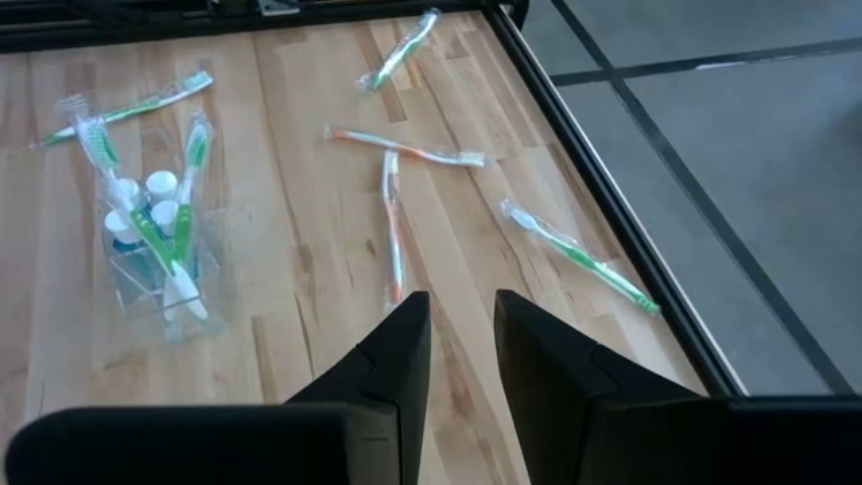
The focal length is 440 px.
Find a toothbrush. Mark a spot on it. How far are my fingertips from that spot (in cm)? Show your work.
Where the fingertips would meet: pixel (470, 315), depth ≈ 10.9 cm
Toothbrush: pixel (567, 247), depth ≈ 47.6 cm
Ahead = object depth - fingertip depth = 47.6 - 10.9 = 36.7 cm
Right of the fingertips ≈ 14.1 cm
Down from the fingertips ≈ -1.1 cm
Distance = √(ahead² + right² + down²) = √(36.7² + 14.1² + (-1.1)²) = 39.3 cm
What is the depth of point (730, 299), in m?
1.483
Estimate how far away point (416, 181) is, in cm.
51.0
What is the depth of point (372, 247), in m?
0.461
